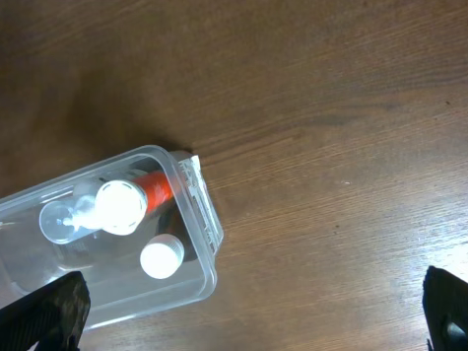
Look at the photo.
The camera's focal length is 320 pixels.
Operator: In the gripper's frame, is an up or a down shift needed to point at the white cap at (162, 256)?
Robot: Down.
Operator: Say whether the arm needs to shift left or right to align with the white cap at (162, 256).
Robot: Left.
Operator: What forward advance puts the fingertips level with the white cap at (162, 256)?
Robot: 4.8 in.
